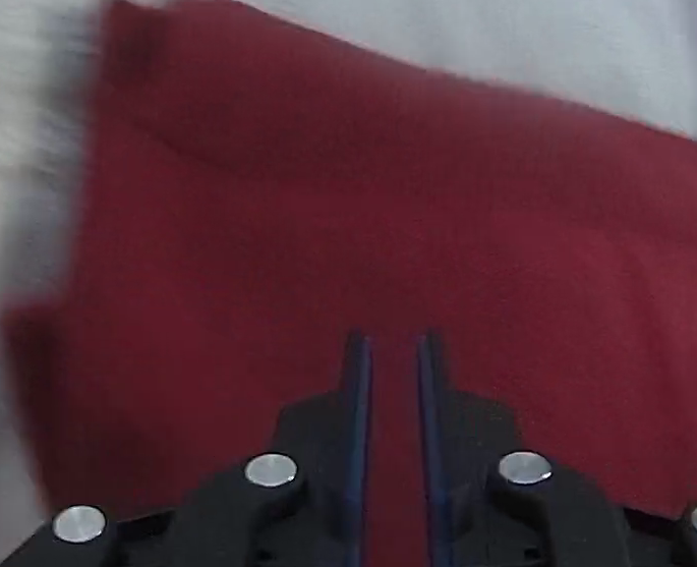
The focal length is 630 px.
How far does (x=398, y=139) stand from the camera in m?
0.199

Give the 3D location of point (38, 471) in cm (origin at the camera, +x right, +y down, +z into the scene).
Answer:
(-7.0, 4.5, 12.6)

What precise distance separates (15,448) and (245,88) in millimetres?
118

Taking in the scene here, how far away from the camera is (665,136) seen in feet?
0.986

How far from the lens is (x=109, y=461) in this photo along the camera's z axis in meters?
0.134

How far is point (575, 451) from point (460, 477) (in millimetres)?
139

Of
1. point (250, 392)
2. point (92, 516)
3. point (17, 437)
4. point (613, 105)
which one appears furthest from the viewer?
point (613, 105)

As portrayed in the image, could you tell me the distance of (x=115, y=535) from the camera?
0.070m

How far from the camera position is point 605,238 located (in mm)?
239

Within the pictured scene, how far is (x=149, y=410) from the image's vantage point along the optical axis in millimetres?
141

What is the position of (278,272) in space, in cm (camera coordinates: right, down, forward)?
(-1.9, -0.3, 16.9)

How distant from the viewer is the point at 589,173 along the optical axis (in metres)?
0.247

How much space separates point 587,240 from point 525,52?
0.102 metres

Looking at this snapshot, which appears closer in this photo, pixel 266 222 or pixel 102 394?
pixel 102 394

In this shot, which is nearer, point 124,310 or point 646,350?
point 124,310

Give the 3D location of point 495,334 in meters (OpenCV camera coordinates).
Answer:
(0.047, 0.017, 0.199)

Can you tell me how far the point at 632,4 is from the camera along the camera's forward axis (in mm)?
345

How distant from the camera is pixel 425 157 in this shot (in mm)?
204

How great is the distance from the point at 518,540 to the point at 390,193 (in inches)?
5.38

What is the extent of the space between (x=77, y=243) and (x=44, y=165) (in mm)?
23

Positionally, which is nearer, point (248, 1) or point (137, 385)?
point (137, 385)

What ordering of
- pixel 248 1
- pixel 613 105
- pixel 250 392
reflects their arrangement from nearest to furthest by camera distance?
pixel 250 392 < pixel 248 1 < pixel 613 105

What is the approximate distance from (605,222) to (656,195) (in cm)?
5.0
